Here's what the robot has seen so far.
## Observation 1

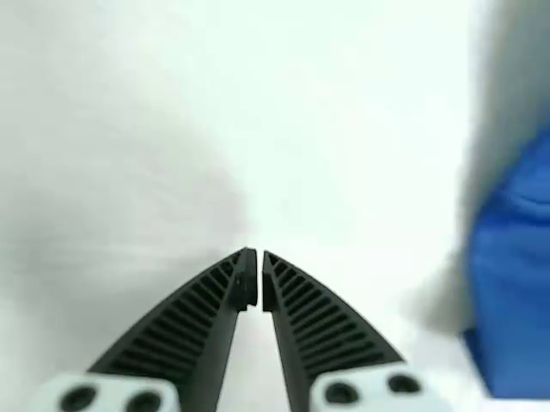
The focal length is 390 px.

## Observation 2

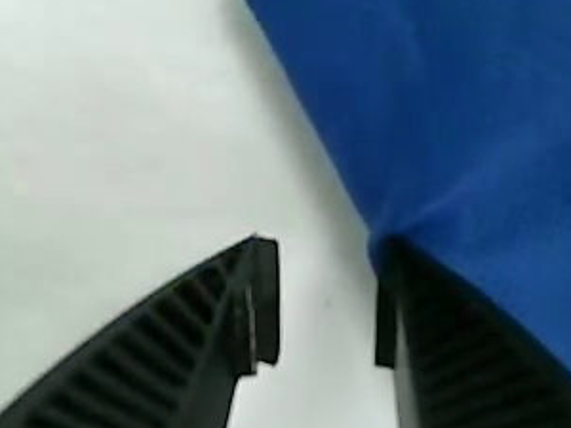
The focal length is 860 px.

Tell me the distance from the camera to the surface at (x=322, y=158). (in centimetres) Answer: 13.9 centimetres
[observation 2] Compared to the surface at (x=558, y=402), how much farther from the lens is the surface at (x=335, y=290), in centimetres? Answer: 5.4 centimetres
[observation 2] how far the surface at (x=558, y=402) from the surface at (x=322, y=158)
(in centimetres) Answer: 5.9 centimetres
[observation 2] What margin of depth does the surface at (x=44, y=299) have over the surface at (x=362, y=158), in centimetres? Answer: 2.1 centimetres
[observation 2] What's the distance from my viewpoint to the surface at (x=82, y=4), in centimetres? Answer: 13.4 centimetres
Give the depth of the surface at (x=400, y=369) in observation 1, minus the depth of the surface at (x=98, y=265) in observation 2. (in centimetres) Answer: -7.2 centimetres
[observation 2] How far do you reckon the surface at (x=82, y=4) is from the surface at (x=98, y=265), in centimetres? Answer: 4.4 centimetres
